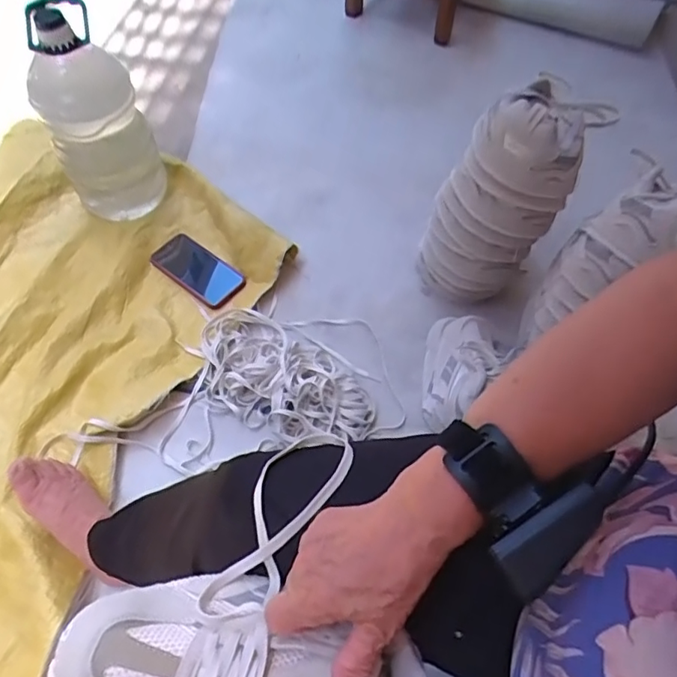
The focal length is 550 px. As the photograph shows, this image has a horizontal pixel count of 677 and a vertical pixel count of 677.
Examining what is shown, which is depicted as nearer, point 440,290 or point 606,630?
point 606,630

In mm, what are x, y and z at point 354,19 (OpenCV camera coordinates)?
(46, -917, 1585)

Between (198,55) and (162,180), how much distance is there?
0.487m

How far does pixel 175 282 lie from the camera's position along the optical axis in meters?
0.979

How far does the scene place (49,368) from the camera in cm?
84.9

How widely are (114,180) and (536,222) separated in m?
0.762

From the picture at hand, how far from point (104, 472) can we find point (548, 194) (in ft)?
2.312

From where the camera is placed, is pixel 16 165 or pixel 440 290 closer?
pixel 440 290

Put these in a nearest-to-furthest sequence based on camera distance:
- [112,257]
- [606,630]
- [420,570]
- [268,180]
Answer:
[606,630]
[420,570]
[112,257]
[268,180]

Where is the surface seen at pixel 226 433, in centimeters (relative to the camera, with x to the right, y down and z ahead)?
(-16.7, 14.2, 82.4)

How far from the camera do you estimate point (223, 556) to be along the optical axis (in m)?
0.417

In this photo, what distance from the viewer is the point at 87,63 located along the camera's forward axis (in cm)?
85.4

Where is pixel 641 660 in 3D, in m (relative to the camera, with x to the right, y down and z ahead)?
(0.139, 0.148, 0.253)

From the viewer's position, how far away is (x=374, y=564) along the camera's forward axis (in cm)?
31.3

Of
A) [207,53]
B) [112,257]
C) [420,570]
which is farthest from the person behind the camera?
[207,53]

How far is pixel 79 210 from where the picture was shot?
3.539ft

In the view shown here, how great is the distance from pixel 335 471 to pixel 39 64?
31.39 inches

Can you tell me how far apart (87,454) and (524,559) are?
2.188ft

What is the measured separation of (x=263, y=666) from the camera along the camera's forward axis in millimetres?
339

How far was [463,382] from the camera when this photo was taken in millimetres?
744

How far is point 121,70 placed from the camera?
2.937 ft

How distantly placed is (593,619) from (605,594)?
0.047ft
